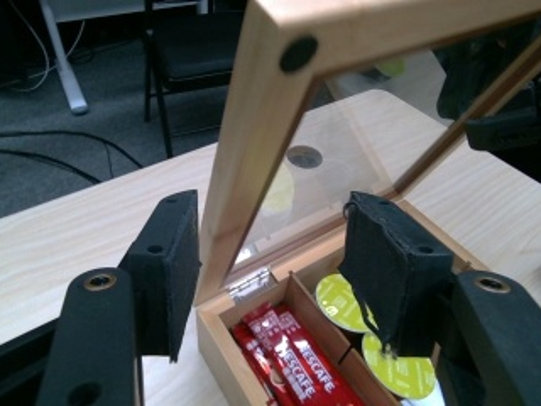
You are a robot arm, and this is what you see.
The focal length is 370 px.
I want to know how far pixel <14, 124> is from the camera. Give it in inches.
57.1 in
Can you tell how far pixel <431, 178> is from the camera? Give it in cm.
51.3 cm
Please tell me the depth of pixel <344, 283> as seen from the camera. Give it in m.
0.296 m
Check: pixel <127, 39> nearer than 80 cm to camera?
nope
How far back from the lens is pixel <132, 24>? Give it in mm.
2107 mm
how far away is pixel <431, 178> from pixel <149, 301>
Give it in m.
0.504 m
